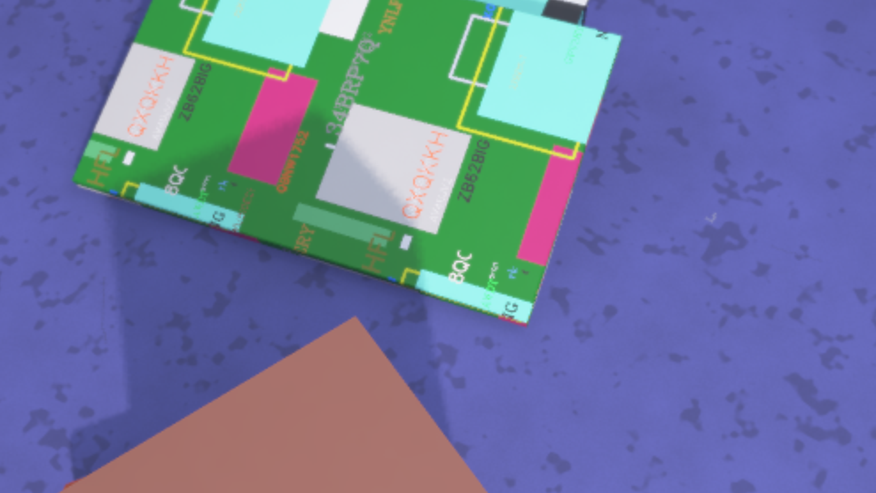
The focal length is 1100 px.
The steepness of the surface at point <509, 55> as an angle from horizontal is 16 degrees.
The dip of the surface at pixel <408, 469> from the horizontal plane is 0 degrees.
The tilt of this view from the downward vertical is 32 degrees.
